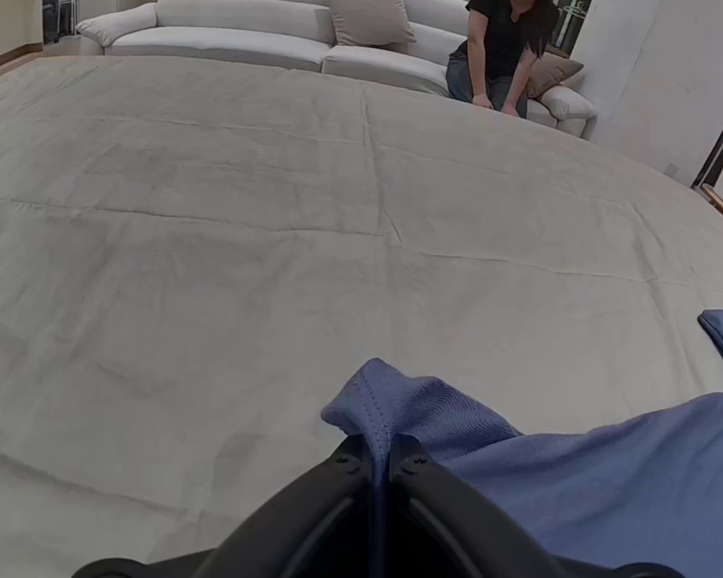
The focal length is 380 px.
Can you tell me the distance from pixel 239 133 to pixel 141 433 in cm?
35.8

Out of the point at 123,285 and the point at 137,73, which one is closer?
the point at 123,285

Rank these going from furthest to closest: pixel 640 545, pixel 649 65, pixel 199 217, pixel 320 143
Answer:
pixel 649 65
pixel 320 143
pixel 199 217
pixel 640 545

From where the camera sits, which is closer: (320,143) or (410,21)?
(320,143)

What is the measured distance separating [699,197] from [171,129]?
132.9 centimetres

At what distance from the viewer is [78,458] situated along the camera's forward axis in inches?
5.65

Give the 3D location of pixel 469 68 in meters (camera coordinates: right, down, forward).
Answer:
(0.440, -0.915, 1.355)

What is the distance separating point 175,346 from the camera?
203 mm

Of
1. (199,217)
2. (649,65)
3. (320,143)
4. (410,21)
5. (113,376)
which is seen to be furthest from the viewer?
(410,21)

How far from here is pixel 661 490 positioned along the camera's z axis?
0.15m

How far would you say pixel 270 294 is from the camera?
245 millimetres

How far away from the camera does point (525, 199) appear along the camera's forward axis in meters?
0.43

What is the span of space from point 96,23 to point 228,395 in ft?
7.07

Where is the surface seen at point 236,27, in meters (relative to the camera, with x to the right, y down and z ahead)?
(-0.722, -1.448, 1.722)

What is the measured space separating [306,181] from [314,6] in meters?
2.02

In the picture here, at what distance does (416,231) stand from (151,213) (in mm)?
227

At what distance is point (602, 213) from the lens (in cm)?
46.8

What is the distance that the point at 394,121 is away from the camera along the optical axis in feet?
1.78

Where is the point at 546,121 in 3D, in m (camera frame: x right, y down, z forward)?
(0.888, -0.811, 1.571)

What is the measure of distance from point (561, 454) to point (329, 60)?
5.746 ft

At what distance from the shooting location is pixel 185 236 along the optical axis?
26.9 cm

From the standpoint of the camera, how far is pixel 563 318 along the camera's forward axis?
28.5cm

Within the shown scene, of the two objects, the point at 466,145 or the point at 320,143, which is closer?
the point at 320,143
